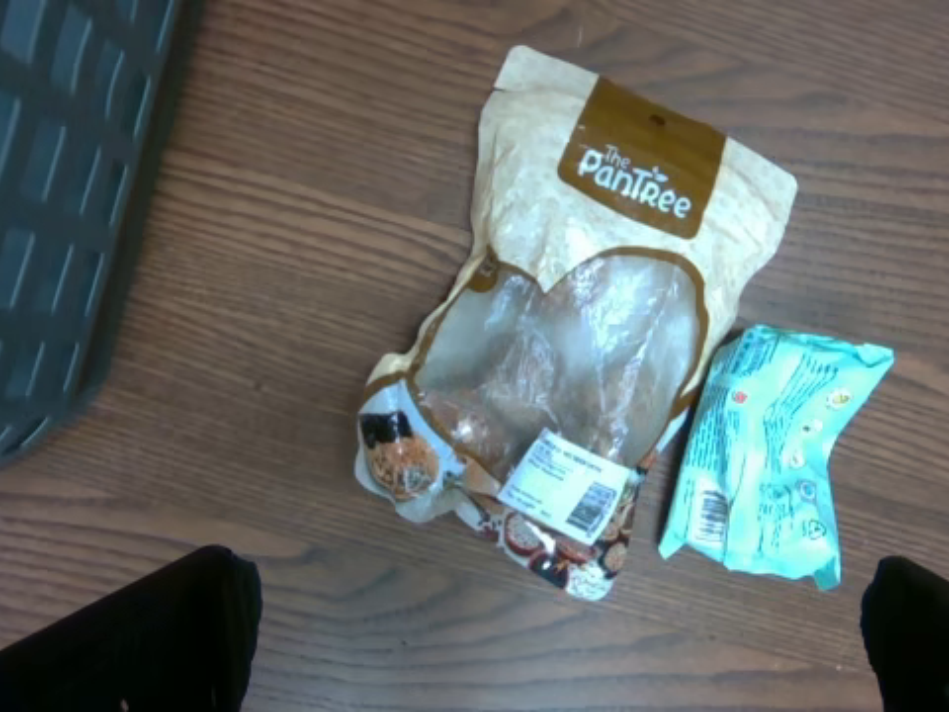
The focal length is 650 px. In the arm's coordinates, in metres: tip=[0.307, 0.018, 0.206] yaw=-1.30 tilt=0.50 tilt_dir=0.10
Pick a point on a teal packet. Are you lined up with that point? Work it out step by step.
Teal packet: pixel (793, 382)
Where the gripper would land: (513, 450)
Offset right in the image: about 0.123 m
Offset up in the image: about 0.031 m
Image right, in the arm's axes = (cos(yaw), sin(yaw)) = (cos(-1.30), sin(-1.30)) = (0.267, -0.964)
Image up, in the arm's axes = (-sin(yaw), cos(yaw)) = (0.964, 0.267)
Move = offset right * image right + offset up * image up = 0.123 * (0.267, -0.964) + 0.031 * (0.964, 0.267) = (0.063, -0.110) m
New position = tip + move = (0.307, 0.018) + (0.063, -0.110) = (0.370, -0.092) m
Length of the move = sqrt(0.063^2 + (-0.110)^2) = 0.127 m
Lined up (within 0.02 m)? 0.127 >= 0.02, so no
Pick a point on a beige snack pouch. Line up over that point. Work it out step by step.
Beige snack pouch: pixel (520, 418)
Where the gripper would land: (513, 450)
Offset right in the image: about 0.003 m
Offset up in the image: about 0.014 m
Image right, in the arm's axes = (cos(yaw), sin(yaw)) = (cos(-1.30), sin(-1.30)) = (0.267, -0.964)
Image up, in the arm's axes = (-sin(yaw), cos(yaw)) = (0.964, 0.267)
Move = offset right * image right + offset up * image up = 0.003 * (0.267, -0.964) + 0.014 * (0.964, 0.267) = (0.014, 0.001) m
New position = tip + move = (0.307, 0.018) + (0.014, 0.001) = (0.321, 0.019) m
Length of the move = sqrt(0.014^2 + 0.001^2) = 0.014 m
Already lined up (within 0.02 m)? 0.014 < 0.02, so yes
